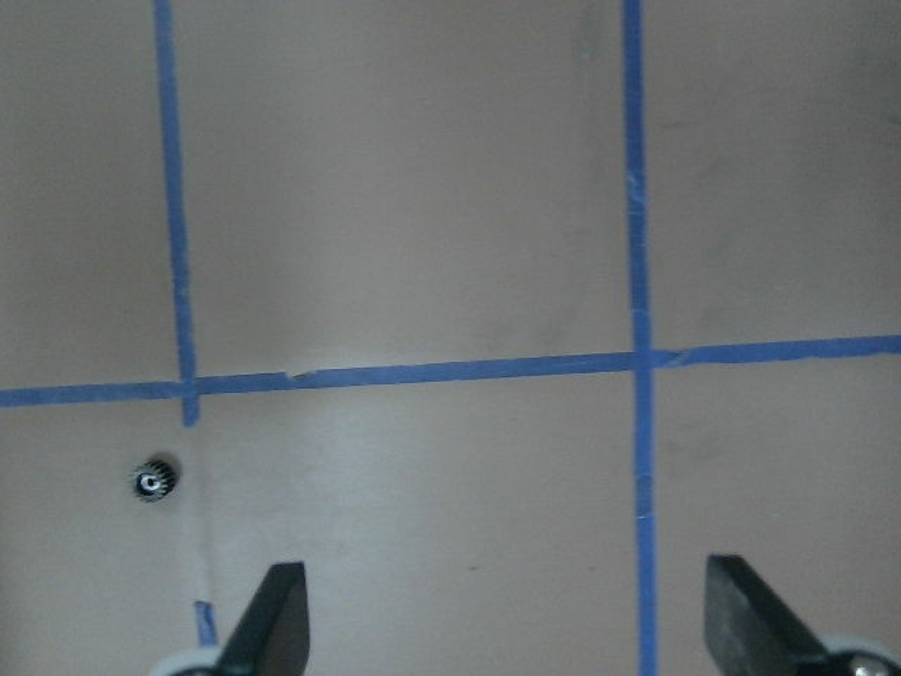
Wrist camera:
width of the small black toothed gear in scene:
0.03m.
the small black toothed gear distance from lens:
0.36m.
